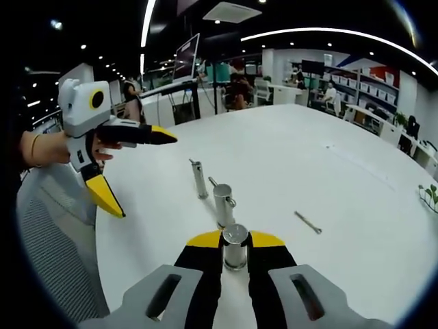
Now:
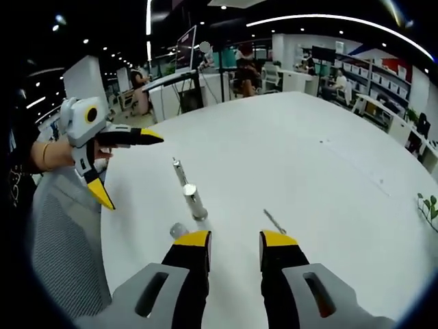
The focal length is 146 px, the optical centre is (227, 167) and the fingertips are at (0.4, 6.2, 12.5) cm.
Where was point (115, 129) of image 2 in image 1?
[120, 123]
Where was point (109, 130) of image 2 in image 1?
[114, 124]
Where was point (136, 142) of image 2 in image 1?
[144, 140]
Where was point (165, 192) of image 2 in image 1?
[177, 200]
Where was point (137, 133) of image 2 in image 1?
[146, 130]
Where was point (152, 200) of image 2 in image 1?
[160, 208]
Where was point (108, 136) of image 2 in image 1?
[111, 130]
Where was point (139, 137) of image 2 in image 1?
[148, 135]
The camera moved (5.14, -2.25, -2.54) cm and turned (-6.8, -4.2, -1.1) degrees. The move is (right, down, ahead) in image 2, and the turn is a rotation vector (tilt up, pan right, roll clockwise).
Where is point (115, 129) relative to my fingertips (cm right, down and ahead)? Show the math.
Same point in image 1: (120, 123)
Lens distortion: noticeable, but triangulation still works here
With the camera's turn undone = (120, 123) rotated by (6.8, 4.2, 1.1) degrees = (132, 104)
Disparity in y = 104 - 129 = -25 px
Pixels from centre = 104 - 167 = -63 px
Depth = (focal length × move down - pixels from centre × move ahead) / disparity = (146 × (-2.25) - (-63) × (-2.54)) / (-25) = (-328.5 - 160.02) / (-25) = -488.52 / (-25) = 19.5 cm
Right of the camera ≈ -20.1 cm
Down from the camera ≈ -6.8 cm
From the fingertips = (right, down, depth) - fingertips = (-20.1, -6.8, 19.5) - (0.4, 6.2, 12.5) = (-20.5, -13.0, 7.0) cm
Would the fingertips close on that exact spot? no
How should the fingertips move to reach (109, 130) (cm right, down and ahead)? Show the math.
Same point in image 1: (114, 124)
Lens distortion: noticeable, but triangulation still works here
With the camera's turn undone = (114, 124) rotated by (6.8, 4.2, 1.1) degrees = (127, 105)
Disparity in y = 105 - 130 = -25 px
Pixels from centre = 105 - 167 = -62 px
Depth = (focal length × move down - pixels from centre × move ahead) / disparity = (146 × (-2.25) - (-62) × (-2.54)) / (-25) = (-328.5 - 157.48) / (-25) = -485.98 / (-25) = 19.4 cm
Right of the camera ≈ -21.6 cm
Down from the camera ≈ -6.7 cm
From the fingertips = (right, down, depth) - fingertips = (-21.6, -6.7, 19.4) - (0.4, 6.2, 12.5) = (-22.0, -12.9, 6.9) cm
Would the fingertips close on that exact spot? no
